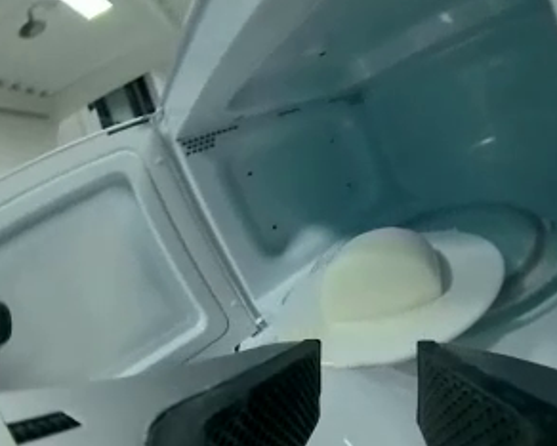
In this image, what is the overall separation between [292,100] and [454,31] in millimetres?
183

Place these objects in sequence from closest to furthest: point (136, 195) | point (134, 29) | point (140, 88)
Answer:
point (136, 195) → point (134, 29) → point (140, 88)

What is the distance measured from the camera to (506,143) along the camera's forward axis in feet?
0.771

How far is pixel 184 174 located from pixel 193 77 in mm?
120

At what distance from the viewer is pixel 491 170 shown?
261 mm

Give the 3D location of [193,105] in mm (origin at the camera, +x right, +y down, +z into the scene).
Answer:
(-59, -77, 190)

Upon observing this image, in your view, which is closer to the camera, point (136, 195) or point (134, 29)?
point (136, 195)

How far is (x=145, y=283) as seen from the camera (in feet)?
0.897

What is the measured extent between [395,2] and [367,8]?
23 mm

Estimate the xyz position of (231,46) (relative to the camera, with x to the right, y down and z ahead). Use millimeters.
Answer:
(-25, -79, 123)

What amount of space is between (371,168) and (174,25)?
337.1 cm

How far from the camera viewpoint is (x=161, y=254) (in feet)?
0.913

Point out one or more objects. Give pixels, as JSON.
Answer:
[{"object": "dish", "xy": [474, 271]}]

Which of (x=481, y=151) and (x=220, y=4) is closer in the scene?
(x=220, y=4)

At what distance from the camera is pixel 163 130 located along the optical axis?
0.266 m

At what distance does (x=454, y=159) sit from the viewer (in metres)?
0.298

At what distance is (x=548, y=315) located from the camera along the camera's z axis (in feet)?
0.314

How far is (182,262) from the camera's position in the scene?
27.8cm
